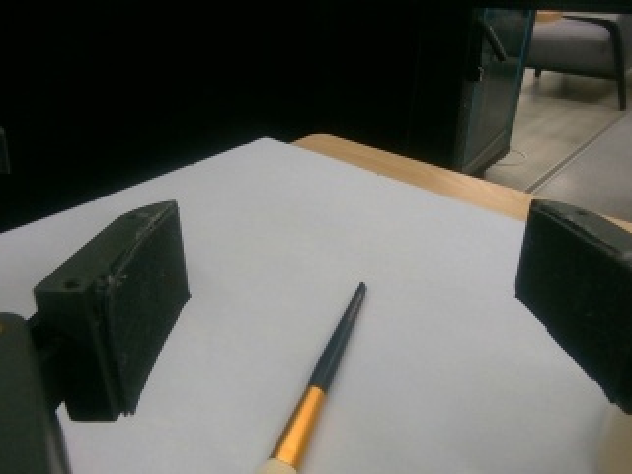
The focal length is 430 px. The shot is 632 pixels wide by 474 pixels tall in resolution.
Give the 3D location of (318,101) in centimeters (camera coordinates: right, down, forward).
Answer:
(1.0, -42.8, 135.7)

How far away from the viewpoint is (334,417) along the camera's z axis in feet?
0.788

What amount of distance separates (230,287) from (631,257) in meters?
0.304

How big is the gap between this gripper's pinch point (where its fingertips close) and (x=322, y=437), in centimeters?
15.6

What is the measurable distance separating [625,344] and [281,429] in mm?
205

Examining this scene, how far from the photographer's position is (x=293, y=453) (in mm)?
213

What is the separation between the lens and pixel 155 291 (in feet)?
0.231

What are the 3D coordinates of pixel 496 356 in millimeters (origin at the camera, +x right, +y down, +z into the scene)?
(114, 75, 268)

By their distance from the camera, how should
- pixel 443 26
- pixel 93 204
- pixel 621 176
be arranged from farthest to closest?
pixel 621 176, pixel 443 26, pixel 93 204

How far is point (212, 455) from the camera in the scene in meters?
0.226

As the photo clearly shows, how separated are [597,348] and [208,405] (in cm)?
22.7

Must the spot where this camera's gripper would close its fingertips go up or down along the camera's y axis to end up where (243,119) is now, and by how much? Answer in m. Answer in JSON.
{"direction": "up", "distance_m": 0.293}

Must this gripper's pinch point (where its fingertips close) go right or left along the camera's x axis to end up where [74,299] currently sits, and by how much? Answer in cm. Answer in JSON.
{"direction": "left", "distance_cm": 4.0}

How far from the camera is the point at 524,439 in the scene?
0.221 m

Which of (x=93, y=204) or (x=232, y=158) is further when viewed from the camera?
(x=232, y=158)

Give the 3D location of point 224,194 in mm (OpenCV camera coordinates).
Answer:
(-100, -47, 472)

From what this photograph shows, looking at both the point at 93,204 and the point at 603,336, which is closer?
the point at 603,336

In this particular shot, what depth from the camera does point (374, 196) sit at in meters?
0.455

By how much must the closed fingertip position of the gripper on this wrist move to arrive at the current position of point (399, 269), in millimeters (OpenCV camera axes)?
(58, 20, 237)

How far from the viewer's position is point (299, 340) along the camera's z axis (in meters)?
0.290

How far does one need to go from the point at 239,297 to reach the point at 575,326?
278 mm

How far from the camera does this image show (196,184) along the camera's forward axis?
49.5cm

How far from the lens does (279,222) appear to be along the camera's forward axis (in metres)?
0.421

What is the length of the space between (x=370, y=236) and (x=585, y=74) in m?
3.057

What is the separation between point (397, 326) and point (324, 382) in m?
0.073

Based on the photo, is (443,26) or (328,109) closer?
(443,26)

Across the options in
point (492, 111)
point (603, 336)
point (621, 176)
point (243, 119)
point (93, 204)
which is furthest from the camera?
point (621, 176)
